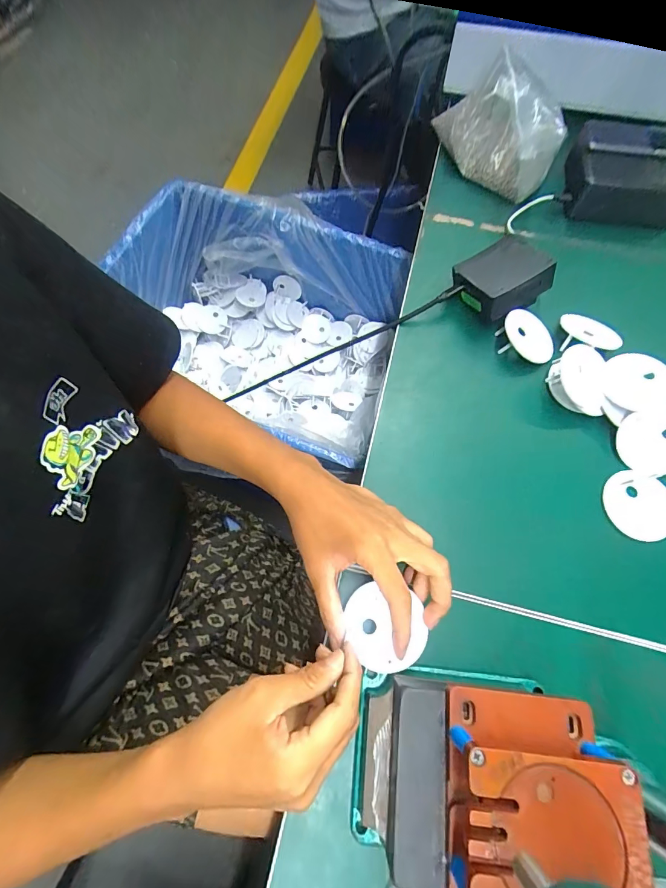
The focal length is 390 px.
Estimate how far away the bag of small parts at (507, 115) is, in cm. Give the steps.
Edges: (546, 88), (462, 177)
Physical size ≈ 14.8 cm
Size in pixels = sqrt((546 - 462)^2 + (177 - 88)^2) = 122 px
Distance = focal length * physical size / size in pixels = 390 * 14.8 / 122 = 47.3 cm
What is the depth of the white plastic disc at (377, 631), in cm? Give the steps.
Edges: (375, 582), (375, 673)
Physical size ≈ 6.9 cm
Size in pixels = 673 - 582 = 91 px
Distance = focal length * physical size / size in pixels = 390 * 6.9 / 91 = 29.6 cm
